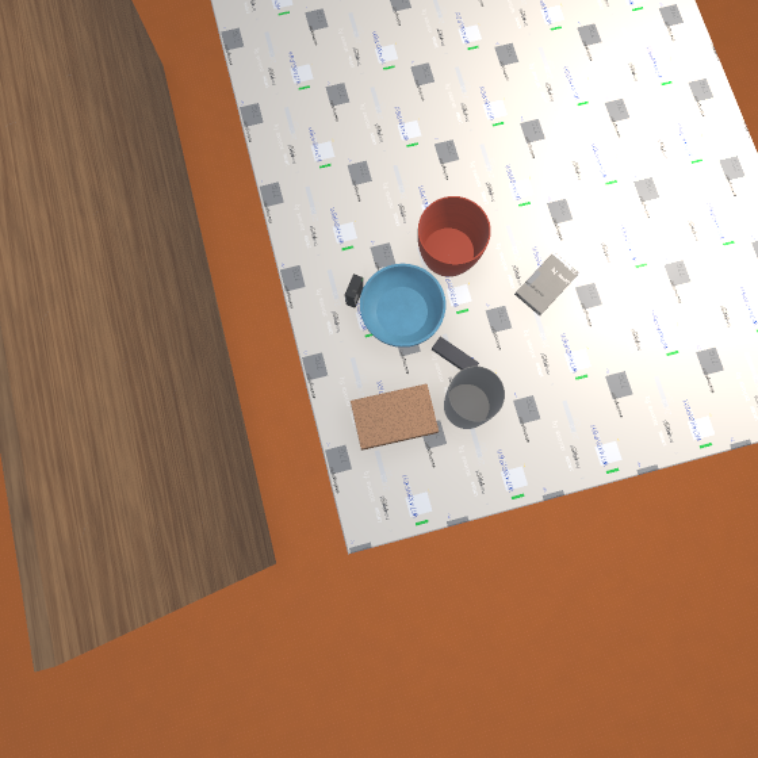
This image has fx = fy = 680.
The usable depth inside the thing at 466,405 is 4.6 in.
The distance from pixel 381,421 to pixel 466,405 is 5.7 in.
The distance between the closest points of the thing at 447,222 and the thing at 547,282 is 3.3 in.
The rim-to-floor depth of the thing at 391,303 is 1.5 in.
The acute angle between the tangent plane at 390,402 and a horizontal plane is 0 deg.
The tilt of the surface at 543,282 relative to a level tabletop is 0 deg.
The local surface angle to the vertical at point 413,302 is 90 deg.
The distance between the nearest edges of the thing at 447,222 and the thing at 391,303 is 0.4 in.
